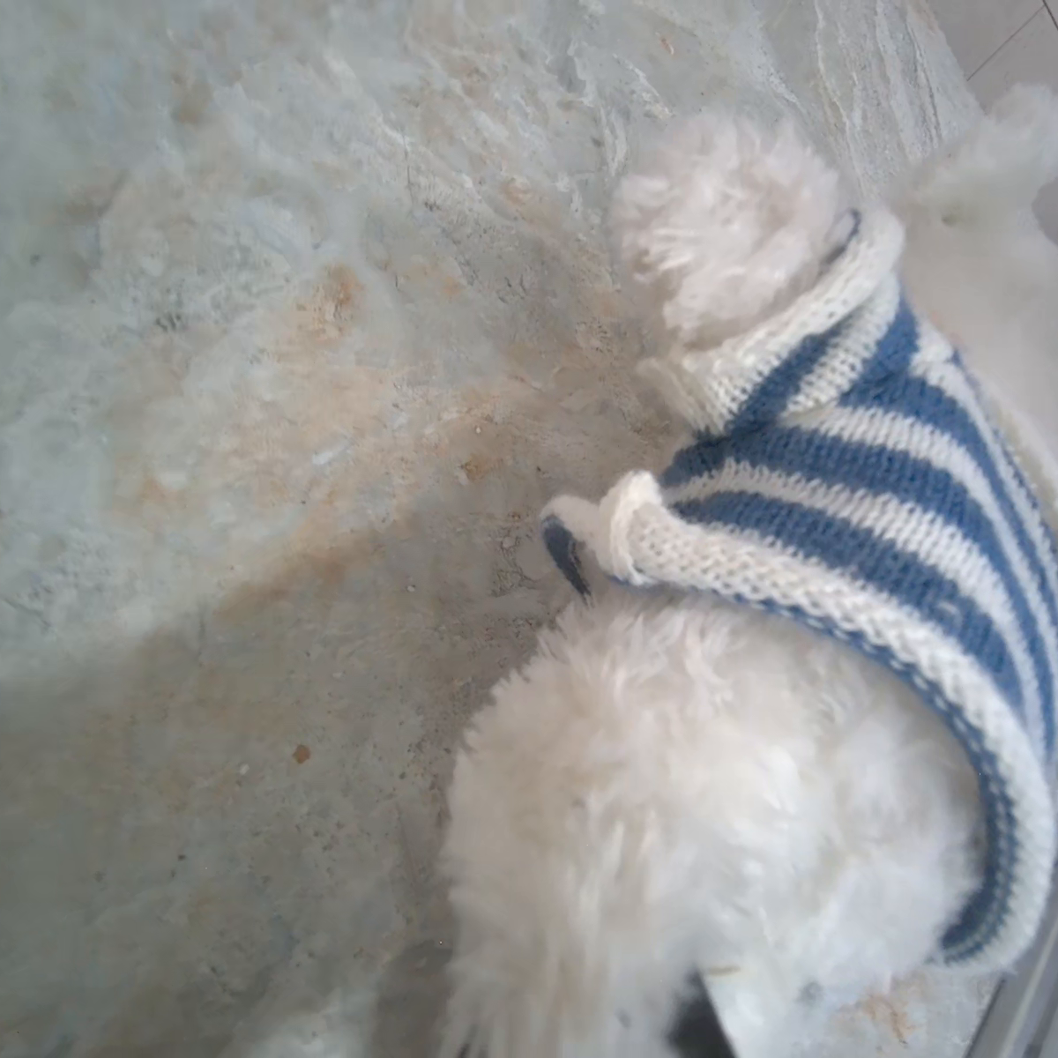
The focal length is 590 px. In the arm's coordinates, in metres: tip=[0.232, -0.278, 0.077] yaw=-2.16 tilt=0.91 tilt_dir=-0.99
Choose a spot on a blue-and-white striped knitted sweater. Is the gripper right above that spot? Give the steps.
Blue-and-white striped knitted sweater: at (853, 509)
Where the gripper would land: (462, 862)
Gap right in the image ≈ 0.027 m
Gap up in the image ≈ 0.054 m
Image right, in the arm's axes = (cos(yaw), sin(yaw)) = (cos(-2.16), sin(-2.16)) = (-0.556, -0.831)
Image up, in the arm's axes = (-sin(yaw), cos(yaw)) = (0.831, -0.556)
Move = gap right × image right + gap up × image up = 0.027 × (-0.556, -0.831) + 0.054 × (0.831, -0.556) = (0.030, -0.052) m
Target = tip + move = (0.232, -0.278) + (0.030, -0.052) = (0.262, -0.330) m
Length of the move = √(0.030² + (-0.052)²) = 0.060 m
Lined up (within 0.02 m)? 0.060 ≥ 0.02, so no
